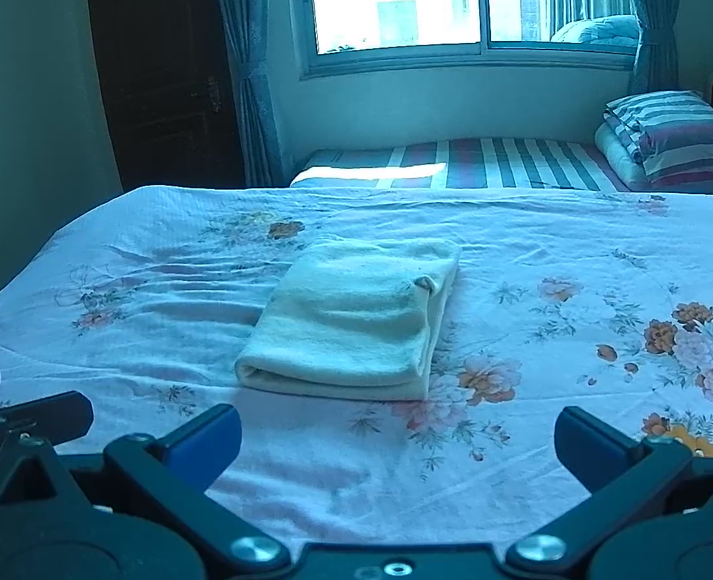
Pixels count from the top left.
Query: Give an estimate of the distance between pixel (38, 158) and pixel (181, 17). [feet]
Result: 3.5
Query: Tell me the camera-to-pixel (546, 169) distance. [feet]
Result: 5.9
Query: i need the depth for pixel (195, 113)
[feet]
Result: 7.9
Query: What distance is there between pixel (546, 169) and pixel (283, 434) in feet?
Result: 5.7
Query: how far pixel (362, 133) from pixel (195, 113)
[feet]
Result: 3.0
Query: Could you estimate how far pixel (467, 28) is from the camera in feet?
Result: 6.9
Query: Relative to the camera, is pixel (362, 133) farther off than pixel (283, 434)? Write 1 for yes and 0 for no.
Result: 1
